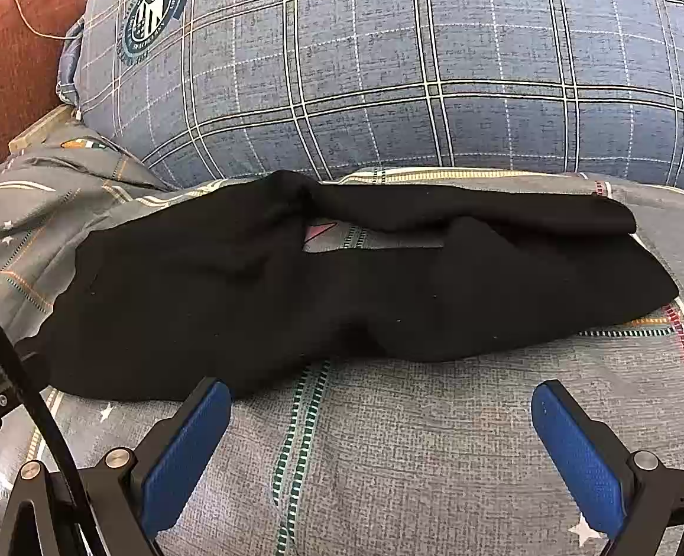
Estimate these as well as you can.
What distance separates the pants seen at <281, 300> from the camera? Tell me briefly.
Estimated at 22.3 centimeters.
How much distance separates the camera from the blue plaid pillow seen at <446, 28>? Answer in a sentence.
It's roughly 31.1 centimeters from the lens.
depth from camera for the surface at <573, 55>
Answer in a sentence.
The camera is 28.0 centimeters from the surface at <573, 55>.
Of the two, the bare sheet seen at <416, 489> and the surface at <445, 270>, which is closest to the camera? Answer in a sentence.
The bare sheet seen at <416, 489> is in front.
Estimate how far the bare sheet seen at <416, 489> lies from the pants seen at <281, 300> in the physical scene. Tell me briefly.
Roughly 13.4 centimeters in a straight line.
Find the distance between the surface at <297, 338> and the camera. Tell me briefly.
Around 19.6 centimeters.
